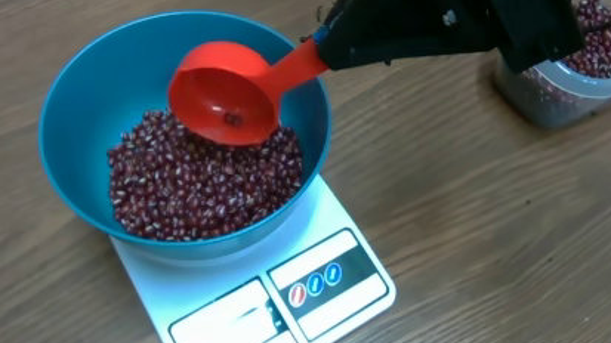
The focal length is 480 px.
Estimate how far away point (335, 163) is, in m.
0.392
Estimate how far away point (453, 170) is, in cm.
39.6
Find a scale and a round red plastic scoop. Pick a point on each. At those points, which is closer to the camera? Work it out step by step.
Scale: pixel (253, 308), depth ~ 31.6 cm
Round red plastic scoop: pixel (227, 87), depth ~ 26.7 cm
Comparison: 26.7 < 31.6
Answer: round red plastic scoop
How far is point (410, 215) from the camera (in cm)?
37.5
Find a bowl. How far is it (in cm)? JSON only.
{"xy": [111, 82], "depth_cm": 31.7}
